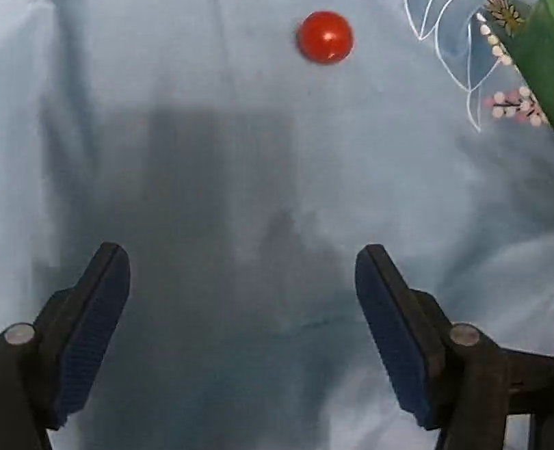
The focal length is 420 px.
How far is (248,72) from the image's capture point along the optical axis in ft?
0.697

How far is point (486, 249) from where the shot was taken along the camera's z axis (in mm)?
197

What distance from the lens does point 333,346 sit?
0.172 m

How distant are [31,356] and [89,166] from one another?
0.115 metres

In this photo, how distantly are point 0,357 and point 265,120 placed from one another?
0.167 meters

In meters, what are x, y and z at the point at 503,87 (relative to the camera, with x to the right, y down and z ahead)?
(0.152, -0.083, 0.237)

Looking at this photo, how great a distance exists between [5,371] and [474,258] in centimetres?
20.0

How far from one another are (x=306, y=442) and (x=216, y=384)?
0.141 ft

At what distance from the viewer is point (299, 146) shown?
0.675ft

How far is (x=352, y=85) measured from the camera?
0.230 meters

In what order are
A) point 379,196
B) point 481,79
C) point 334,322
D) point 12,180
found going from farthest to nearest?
point 481,79
point 379,196
point 334,322
point 12,180

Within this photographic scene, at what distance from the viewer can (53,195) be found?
13.8 cm

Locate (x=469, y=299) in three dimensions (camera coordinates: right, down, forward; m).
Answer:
(0.089, 0.037, 0.178)

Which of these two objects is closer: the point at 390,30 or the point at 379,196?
the point at 379,196

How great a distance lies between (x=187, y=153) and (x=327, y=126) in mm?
76

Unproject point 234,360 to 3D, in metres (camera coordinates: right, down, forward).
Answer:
(-0.016, 0.055, 0.162)

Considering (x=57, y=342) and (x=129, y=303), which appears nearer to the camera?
(x=57, y=342)

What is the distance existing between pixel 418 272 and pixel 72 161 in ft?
0.545

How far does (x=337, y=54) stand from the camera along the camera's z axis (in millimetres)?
218

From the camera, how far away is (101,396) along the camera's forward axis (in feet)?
0.460

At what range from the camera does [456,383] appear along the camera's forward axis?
0.074m

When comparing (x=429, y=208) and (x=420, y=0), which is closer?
(x=429, y=208)

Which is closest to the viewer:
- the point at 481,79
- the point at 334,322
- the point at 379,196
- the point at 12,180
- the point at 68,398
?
the point at 68,398
